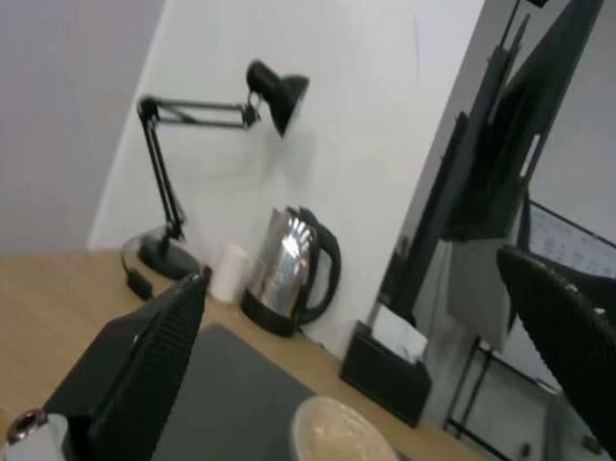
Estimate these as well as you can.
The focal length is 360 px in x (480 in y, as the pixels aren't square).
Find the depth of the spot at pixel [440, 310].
around 319.3 centimetres
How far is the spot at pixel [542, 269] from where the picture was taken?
around 9.4 centimetres
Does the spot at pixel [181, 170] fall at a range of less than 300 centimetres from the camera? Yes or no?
yes
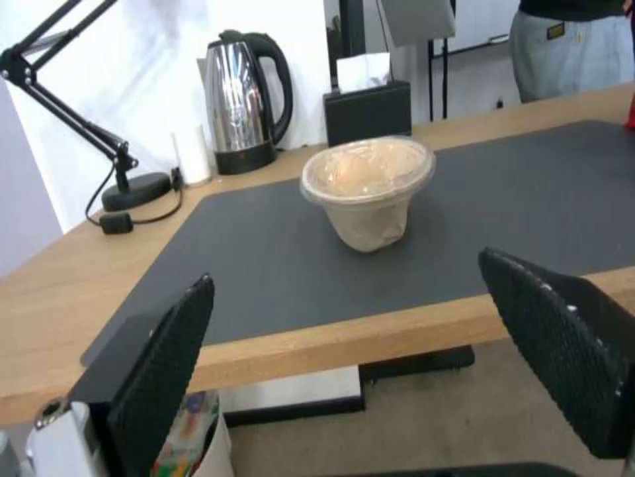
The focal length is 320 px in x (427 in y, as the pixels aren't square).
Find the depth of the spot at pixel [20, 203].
around 88.9 centimetres
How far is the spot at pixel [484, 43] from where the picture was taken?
around 270.9 centimetres
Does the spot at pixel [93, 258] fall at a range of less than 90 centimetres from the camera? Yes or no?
yes
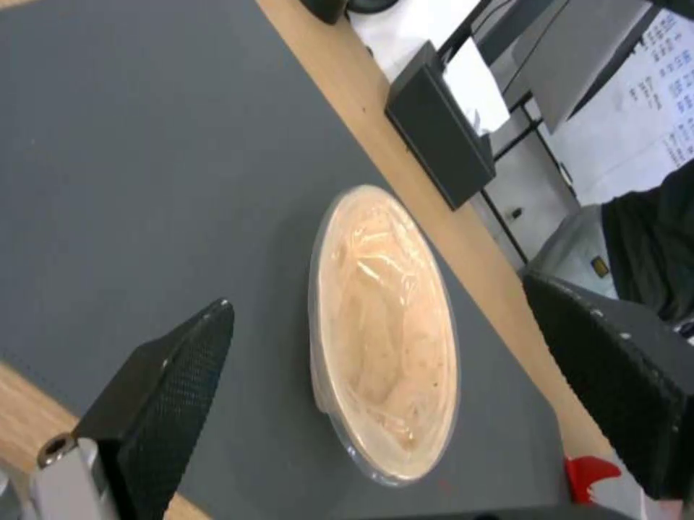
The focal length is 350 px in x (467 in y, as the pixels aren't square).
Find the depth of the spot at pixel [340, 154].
around 47.4 centimetres
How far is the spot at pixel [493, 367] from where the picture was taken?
around 57.1 centimetres
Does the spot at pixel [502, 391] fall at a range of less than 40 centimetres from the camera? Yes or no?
no
